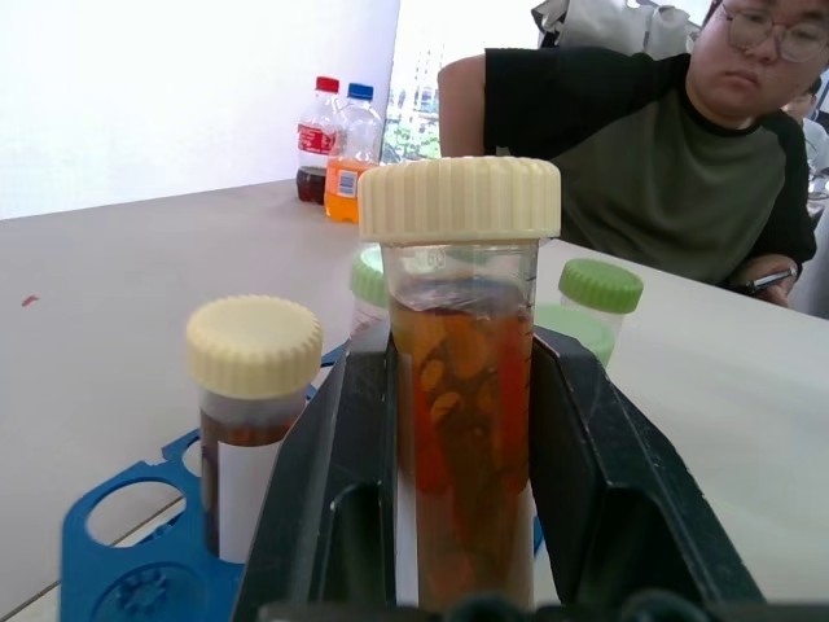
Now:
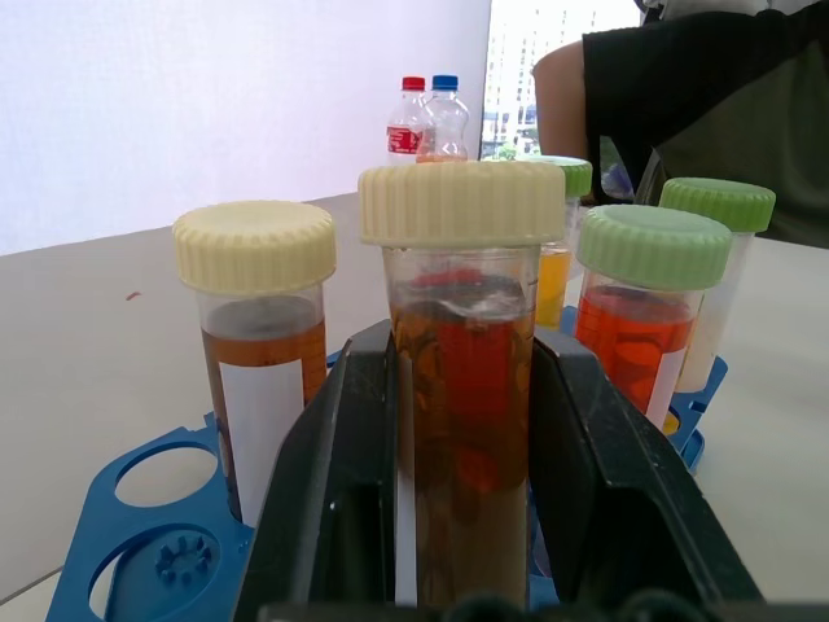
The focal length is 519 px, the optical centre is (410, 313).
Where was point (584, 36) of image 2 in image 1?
[487, 51]
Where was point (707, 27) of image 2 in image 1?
[593, 62]
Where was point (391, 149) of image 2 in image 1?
[302, 147]
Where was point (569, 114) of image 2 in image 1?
[469, 123]
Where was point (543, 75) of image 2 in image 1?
[447, 83]
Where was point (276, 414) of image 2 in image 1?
[262, 470]
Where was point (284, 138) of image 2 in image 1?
[181, 115]
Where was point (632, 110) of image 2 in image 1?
[526, 128]
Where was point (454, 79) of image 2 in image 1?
[369, 90]
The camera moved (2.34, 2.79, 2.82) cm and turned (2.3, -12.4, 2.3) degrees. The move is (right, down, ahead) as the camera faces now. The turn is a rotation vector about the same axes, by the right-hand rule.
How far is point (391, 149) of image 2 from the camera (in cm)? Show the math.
In image 1: (302, 147)
Lens distortion: small
With the camera's turn undone = (302, 147) rotated by (-2.3, 12.4, -2.3) degrees = (411, 175)
Parallax in y = 175 - 149 = 26 px
Pixels from centre = 175 - 313 = -138 px
Depth = (focal length * move down - pixels from centre * move ahead) / parallax = (519 * 2.79 - (-138) * 2.82) / 26 = (1448.01 - (-389.16)) / 26 = 1837.17 / 26 = 70.7 cm
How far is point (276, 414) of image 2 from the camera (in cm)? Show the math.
In image 1: (262, 470)
Lens distortion: small
With the camera's turn undone = (262, 470) rotated by (-2.3, 12.4, -2.3) degrees = (384, 491)
Parallax in x = 384 - 276 = 108 px
Pixels from centre = 384 - 410 = -26 px
Depth = (focal length * move right - pixels from centre * move ahead) / parallax = (519 * 2.34 - (-26) * 2.82) / 108 = (1214.46 - (-73.32)) / 108 = 1287.78 / 108 = 11.9 cm
